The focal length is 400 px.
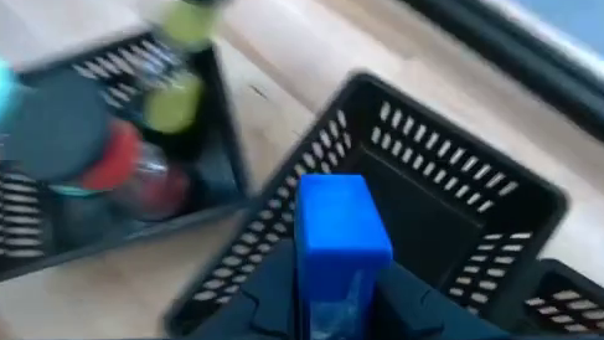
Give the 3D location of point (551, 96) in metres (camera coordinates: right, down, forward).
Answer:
(0.145, -0.043, 0.238)

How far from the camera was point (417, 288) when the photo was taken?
75mm

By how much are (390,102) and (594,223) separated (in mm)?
135

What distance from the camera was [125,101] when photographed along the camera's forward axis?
0.785ft

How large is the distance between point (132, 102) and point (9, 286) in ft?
0.453

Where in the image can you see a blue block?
(342, 227)

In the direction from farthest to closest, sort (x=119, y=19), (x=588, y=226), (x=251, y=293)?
(x=119, y=19), (x=588, y=226), (x=251, y=293)

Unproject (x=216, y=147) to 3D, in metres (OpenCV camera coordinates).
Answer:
(-0.054, -0.014, 0.251)

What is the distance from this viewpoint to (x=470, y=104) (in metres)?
0.246

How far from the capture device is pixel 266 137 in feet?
0.826

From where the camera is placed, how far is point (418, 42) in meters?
0.260

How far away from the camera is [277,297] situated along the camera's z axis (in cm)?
7.0

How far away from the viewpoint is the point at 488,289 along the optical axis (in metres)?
0.179

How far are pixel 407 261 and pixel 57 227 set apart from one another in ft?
0.699

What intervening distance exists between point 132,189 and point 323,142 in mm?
96

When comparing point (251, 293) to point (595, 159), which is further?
point (595, 159)

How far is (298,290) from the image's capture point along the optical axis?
0.079 metres

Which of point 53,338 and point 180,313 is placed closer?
point 180,313
